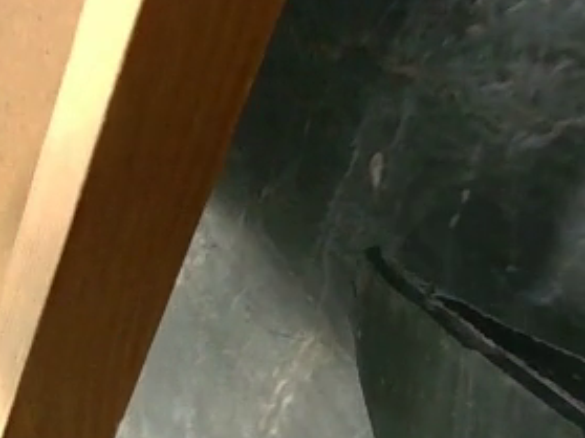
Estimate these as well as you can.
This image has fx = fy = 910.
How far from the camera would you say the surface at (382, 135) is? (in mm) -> 162
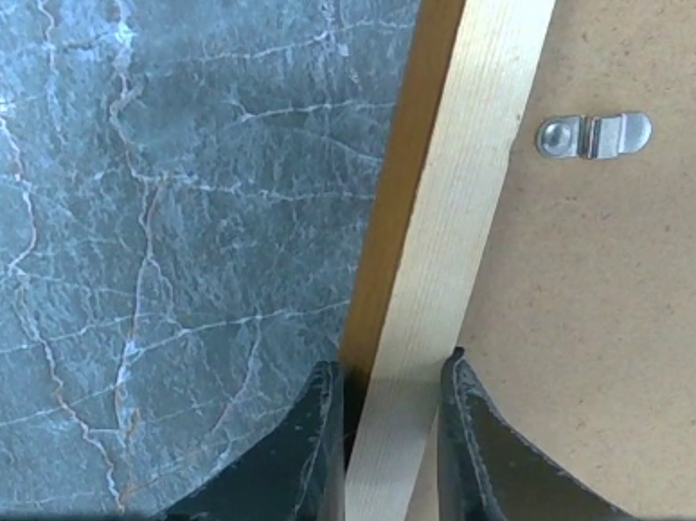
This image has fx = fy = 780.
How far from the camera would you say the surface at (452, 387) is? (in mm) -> 123
